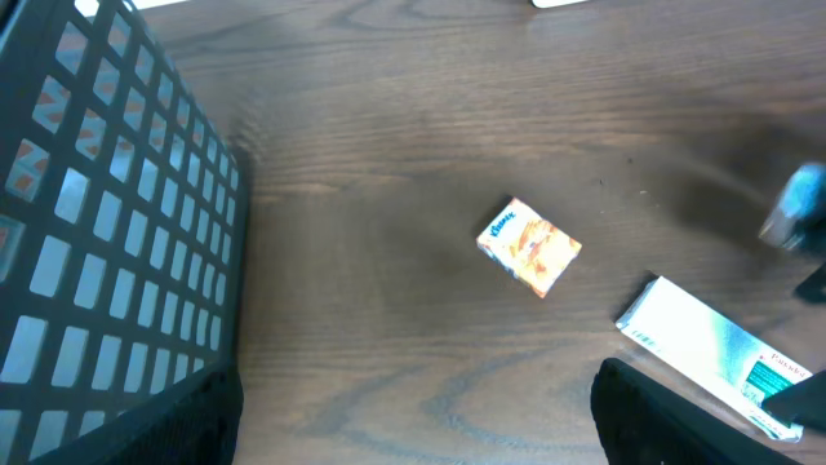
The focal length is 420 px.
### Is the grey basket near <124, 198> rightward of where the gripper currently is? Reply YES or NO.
NO

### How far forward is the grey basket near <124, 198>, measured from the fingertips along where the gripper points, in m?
The grey basket near <124, 198>: 0.151m.

